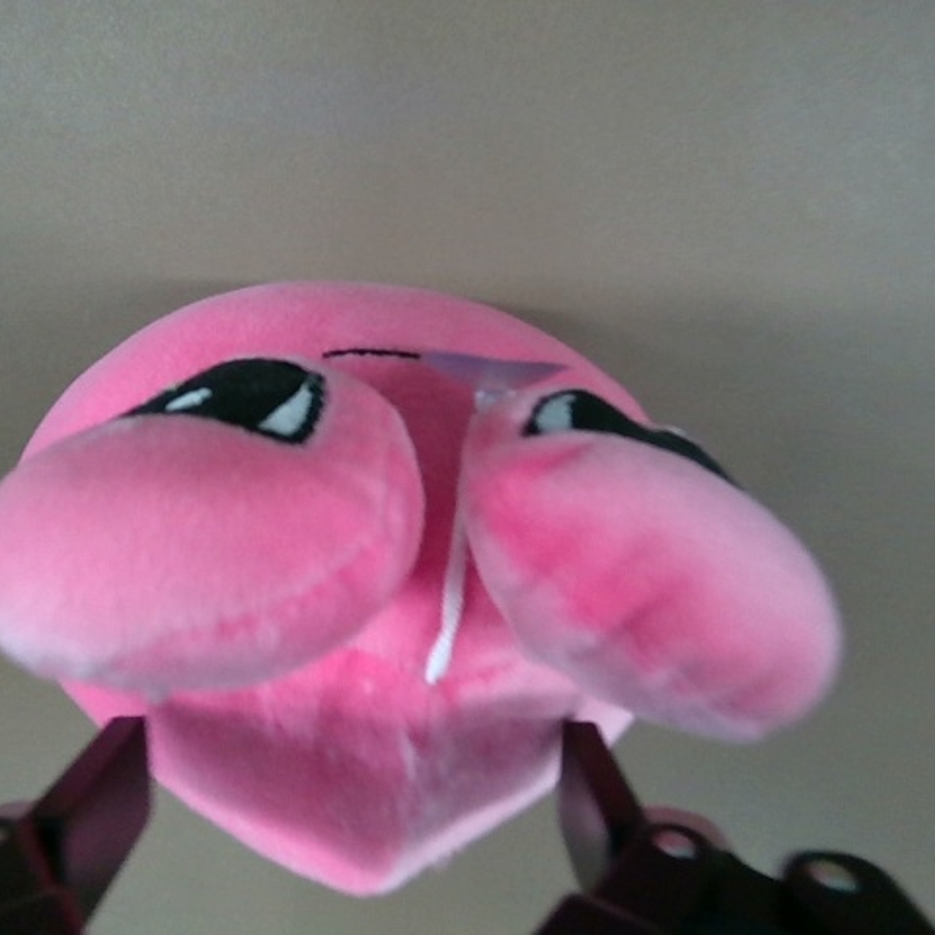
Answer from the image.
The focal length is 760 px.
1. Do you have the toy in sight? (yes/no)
Yes
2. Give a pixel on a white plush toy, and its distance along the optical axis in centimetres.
I don't see the white plush toy anywhere in the frame.
